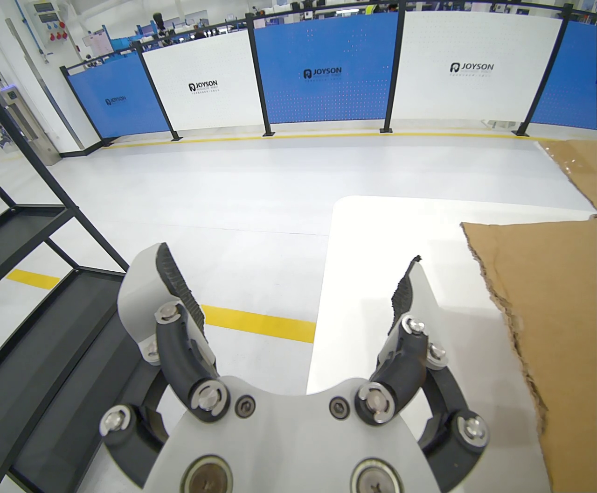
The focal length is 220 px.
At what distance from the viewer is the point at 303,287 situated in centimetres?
117.0

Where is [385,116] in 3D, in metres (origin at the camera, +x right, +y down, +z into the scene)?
(1.035, -1.461, 2.381)

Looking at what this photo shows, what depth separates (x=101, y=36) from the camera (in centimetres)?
376.2

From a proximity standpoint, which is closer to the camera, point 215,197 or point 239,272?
point 239,272

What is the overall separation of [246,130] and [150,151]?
127.7cm

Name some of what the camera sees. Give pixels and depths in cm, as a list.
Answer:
- black rack [46, 326]: 78.9 cm
- bench [373, 234]: 40.4 cm

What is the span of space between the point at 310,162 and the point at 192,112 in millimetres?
1881

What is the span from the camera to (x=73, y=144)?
10.405 ft

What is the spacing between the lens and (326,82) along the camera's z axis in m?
2.298

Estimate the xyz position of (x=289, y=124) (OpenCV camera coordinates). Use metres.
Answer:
(-0.008, -1.521, 2.688)

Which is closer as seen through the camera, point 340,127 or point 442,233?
point 442,233

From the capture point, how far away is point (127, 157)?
283.4cm

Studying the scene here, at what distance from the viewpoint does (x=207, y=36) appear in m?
2.273

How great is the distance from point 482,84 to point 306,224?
2313 millimetres

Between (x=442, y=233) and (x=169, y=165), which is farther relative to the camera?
(x=169, y=165)

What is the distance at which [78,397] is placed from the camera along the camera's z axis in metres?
0.669

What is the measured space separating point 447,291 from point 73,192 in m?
3.372

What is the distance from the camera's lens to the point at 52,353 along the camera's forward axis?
71.7 centimetres
